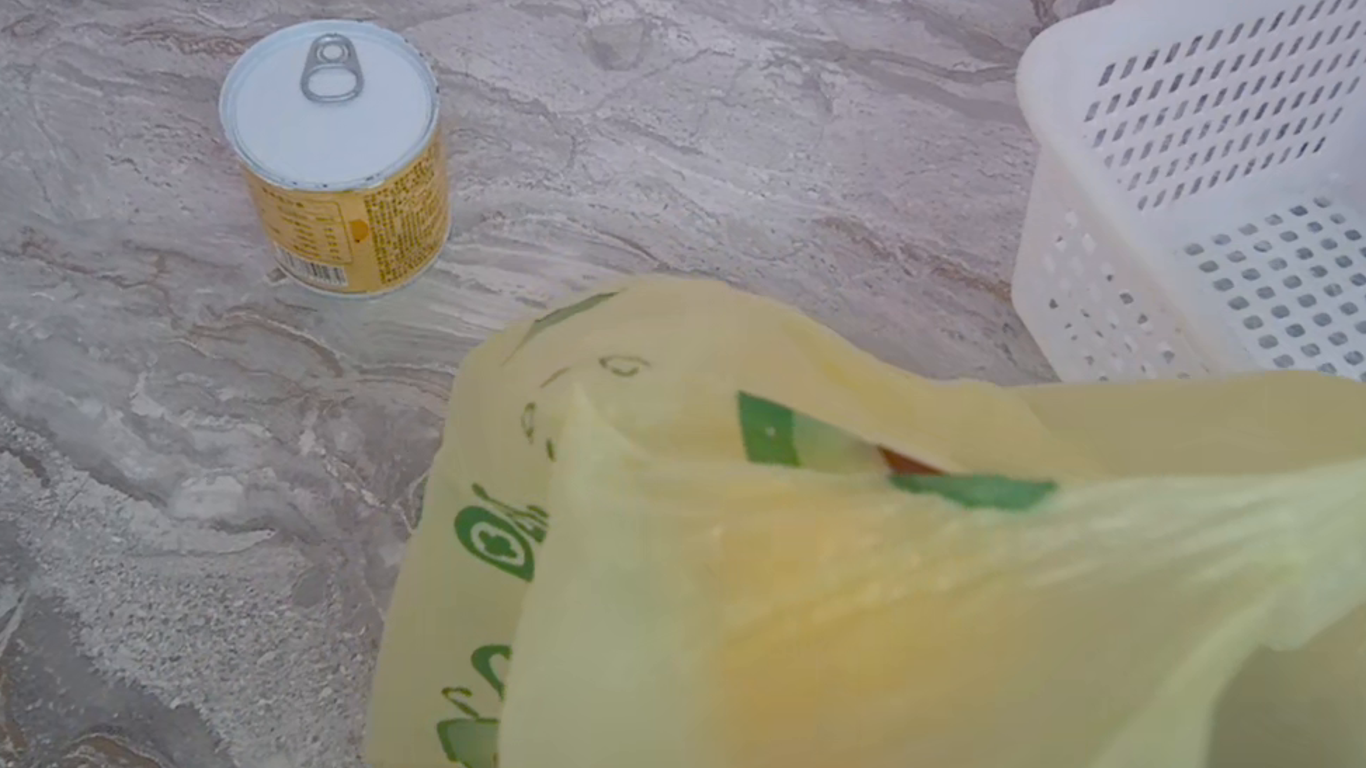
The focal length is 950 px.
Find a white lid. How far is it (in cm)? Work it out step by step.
Location: (332, 131)
Edge pixels: (221, 104), (435, 104)
Apparent span = 435 - 221 = 214 px
Actual span ≈ 7.4 cm
Distance = focal length * actual span / apparent span = 950 * 7.4 / 214 = 32.9 cm
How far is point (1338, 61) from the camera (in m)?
0.401
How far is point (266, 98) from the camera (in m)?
0.333
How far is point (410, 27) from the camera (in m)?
0.440
